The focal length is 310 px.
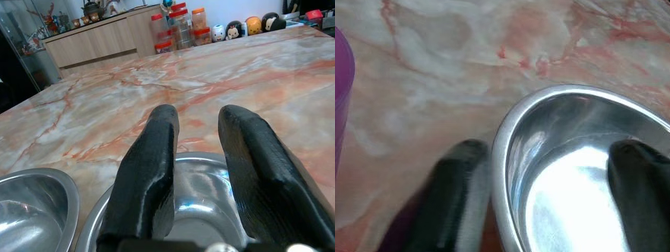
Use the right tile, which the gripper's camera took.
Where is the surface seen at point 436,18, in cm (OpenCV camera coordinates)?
(-6.0, -9.8, 28.4)

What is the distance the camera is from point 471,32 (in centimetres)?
28.8

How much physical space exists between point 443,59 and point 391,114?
75 millimetres

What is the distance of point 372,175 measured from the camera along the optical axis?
16.0 cm

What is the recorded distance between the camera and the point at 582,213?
178 millimetres

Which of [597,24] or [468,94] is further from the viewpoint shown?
[597,24]

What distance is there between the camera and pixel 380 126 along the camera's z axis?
7.21 inches

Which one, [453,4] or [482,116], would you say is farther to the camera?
[453,4]

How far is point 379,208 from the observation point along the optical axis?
0.149m

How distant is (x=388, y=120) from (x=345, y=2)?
0.423ft

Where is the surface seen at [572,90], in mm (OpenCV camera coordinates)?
(43, -22, 187)

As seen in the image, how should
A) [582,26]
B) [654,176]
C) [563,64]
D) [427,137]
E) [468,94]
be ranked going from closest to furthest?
[654,176], [427,137], [468,94], [563,64], [582,26]

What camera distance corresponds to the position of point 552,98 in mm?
180

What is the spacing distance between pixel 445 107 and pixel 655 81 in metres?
0.276

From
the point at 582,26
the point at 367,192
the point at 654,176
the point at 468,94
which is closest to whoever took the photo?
the point at 654,176

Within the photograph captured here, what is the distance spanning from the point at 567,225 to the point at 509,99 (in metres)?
0.109

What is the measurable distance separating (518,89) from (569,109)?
0.071 metres

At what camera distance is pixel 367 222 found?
0.470ft

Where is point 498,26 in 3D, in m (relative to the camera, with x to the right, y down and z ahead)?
(-0.004, -0.101, 0.314)

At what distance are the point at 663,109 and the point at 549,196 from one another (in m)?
0.214

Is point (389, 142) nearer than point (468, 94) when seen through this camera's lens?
Yes

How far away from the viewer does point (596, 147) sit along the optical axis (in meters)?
0.205

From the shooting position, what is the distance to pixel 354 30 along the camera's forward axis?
23.3cm
